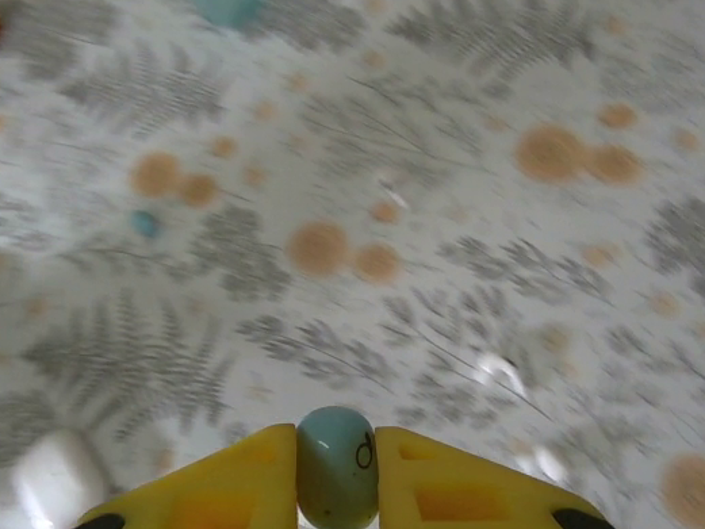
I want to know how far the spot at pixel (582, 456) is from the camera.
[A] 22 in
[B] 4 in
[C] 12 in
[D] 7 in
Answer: C
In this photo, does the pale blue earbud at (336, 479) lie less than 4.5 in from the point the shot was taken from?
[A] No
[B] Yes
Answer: B
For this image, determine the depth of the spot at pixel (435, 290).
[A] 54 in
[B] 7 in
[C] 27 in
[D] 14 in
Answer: D
